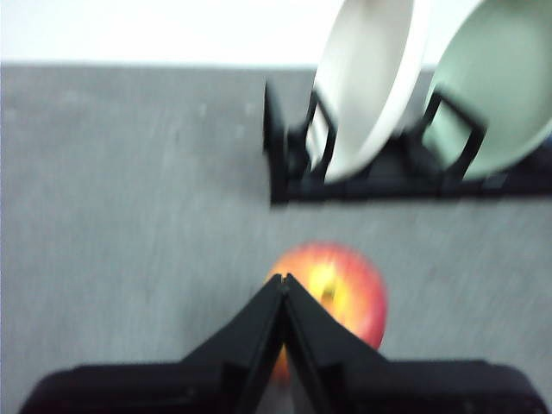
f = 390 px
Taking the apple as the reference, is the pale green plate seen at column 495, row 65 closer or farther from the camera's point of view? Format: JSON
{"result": "farther"}

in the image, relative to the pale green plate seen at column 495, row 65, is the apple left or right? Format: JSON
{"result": "left"}

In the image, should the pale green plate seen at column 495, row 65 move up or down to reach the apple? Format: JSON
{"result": "down"}

